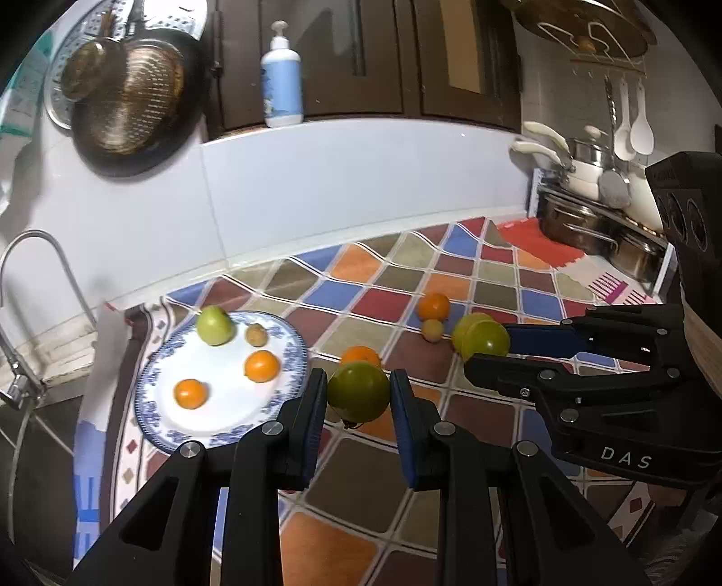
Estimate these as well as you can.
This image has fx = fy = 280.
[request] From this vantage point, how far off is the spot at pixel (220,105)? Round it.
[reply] Looks like 32cm.
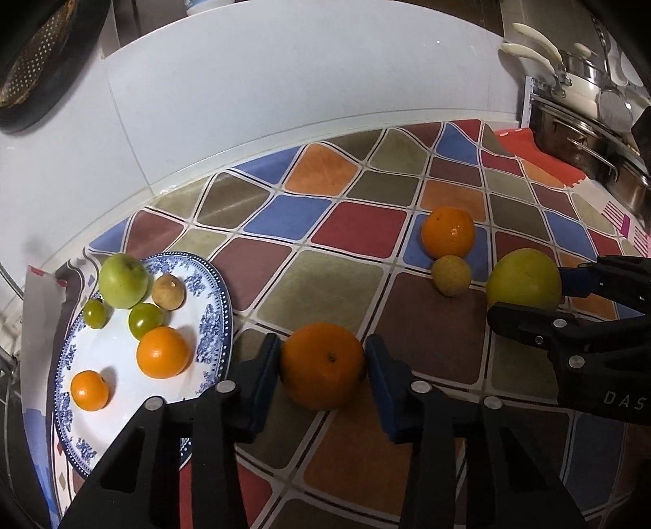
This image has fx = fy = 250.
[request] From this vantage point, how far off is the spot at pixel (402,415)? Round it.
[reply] Looks like 7cm.
